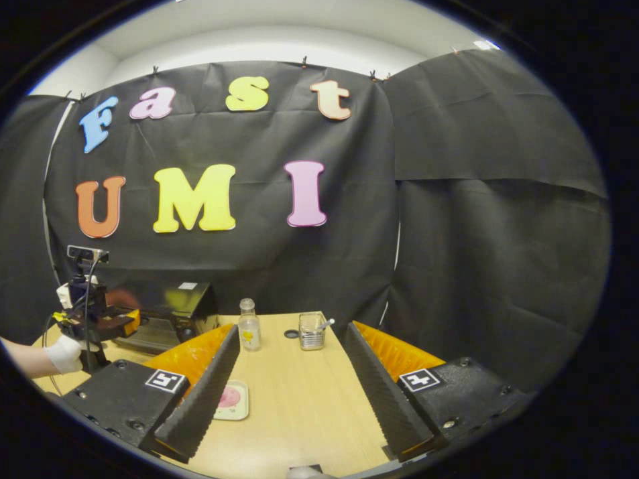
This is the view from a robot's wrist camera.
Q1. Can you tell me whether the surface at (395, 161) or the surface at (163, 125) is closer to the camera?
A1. the surface at (163, 125)

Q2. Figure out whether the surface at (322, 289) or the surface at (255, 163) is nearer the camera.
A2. the surface at (255, 163)

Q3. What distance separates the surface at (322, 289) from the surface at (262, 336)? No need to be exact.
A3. 14 inches

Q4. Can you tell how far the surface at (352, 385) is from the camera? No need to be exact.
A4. 17 inches

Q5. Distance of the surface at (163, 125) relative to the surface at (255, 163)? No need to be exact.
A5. 19 inches

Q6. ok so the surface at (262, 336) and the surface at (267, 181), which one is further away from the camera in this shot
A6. the surface at (267, 181)

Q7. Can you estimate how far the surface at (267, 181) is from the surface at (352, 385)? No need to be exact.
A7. 33 inches

